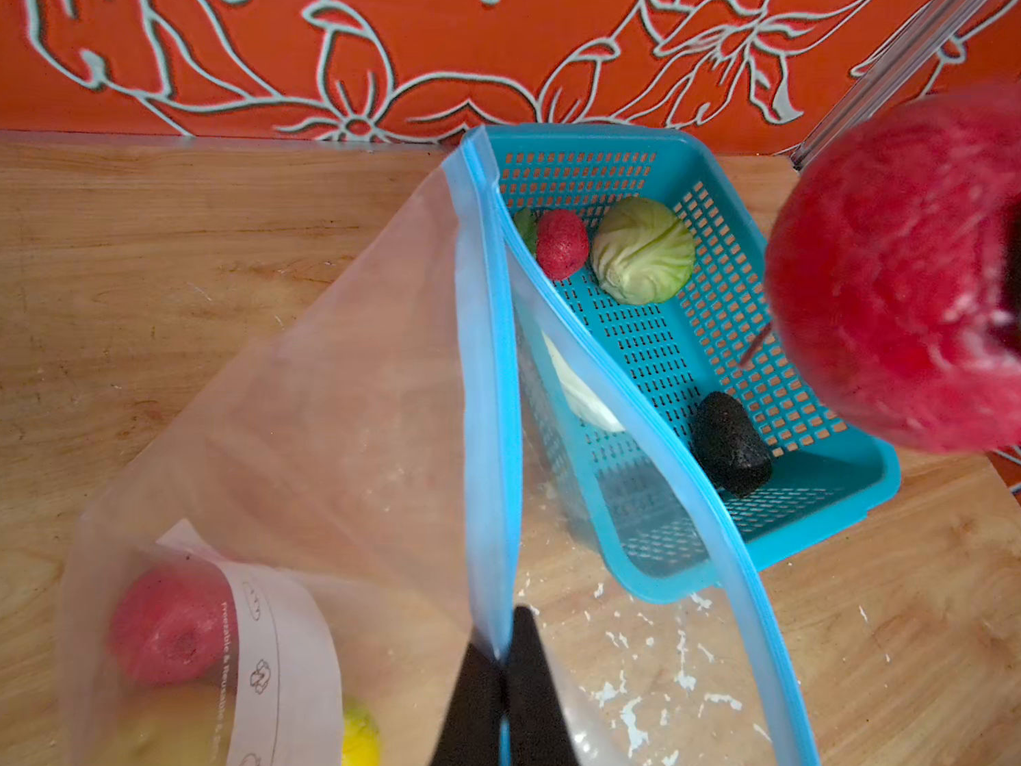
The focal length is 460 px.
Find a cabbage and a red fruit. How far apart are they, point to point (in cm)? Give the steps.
Cabbage: pixel (642, 246), depth ≈ 41.4 cm
Red fruit: pixel (888, 250), depth ≈ 7.3 cm
Offset across the image ≈ 10.8 cm
Depth offset = 41.4 - 7.3 = 34.1 cm
Total distance = √(offset across the image² + depth offset²) = √(10.8² + 34.1²) = 35.8 cm
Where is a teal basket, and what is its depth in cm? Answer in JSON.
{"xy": [678, 343], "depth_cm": 47.9}
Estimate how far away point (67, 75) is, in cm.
38.2
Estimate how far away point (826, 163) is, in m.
0.08
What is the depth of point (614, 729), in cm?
31.6
